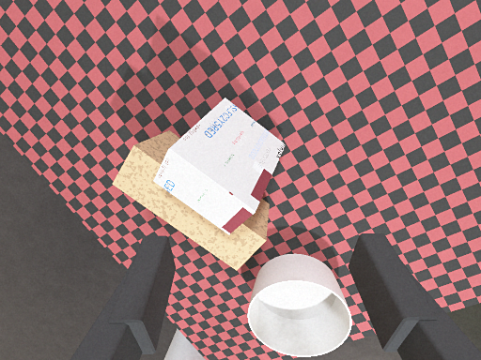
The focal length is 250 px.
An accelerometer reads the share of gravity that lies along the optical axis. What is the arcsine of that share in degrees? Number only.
68

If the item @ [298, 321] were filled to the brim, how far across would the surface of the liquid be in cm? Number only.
10.2

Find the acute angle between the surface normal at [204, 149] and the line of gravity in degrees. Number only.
68

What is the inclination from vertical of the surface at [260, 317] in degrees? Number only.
6

